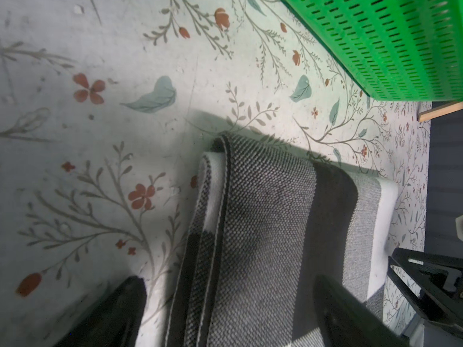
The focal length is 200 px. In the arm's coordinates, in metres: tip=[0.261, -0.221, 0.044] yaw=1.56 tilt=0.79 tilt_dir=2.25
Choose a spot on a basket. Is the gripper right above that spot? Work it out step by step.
Basket: at (414, 53)
Spot straight below the gripper: (219, 279)
Offset right in the picture ~ 0.155 m
Offset up in the picture ~ 0.137 m
Picture right, in the arm's axes = (cos(yaw), sin(yaw)) = (cos(1.56), sin(1.56)) = (0.011, 1.000)
Picture up, in the arm's axes = (-sin(yaw), cos(yaw)) = (-1.000, 0.011)
Move = offset right * picture right + offset up * picture up = 0.155 * (0.011, 1.000) + 0.137 * (-1.000, 0.011) = (-0.135, 0.157) m
Target = tip + move = (0.261, -0.221) + (-0.135, 0.157) = (0.126, -0.064) m
Length of the move = sqrt((-0.135)**2 + 0.157**2) = 0.207 m
Lined up (within 0.02 m)? 0.207 >= 0.02, so no
